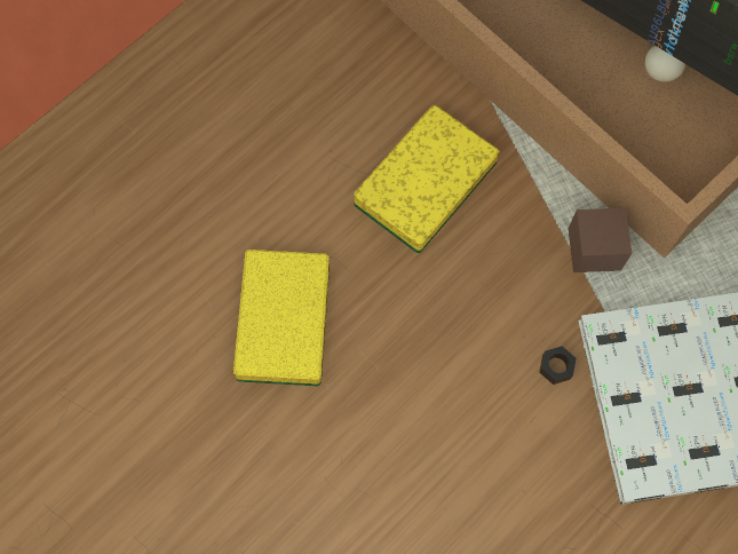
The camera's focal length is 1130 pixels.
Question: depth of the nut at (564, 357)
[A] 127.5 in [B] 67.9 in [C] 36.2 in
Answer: [C]

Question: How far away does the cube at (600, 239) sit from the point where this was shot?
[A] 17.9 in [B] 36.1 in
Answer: [B]

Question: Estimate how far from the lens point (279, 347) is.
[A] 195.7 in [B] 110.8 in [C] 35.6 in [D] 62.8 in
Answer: [C]

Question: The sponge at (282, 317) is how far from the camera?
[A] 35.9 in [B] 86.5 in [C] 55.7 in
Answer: [A]

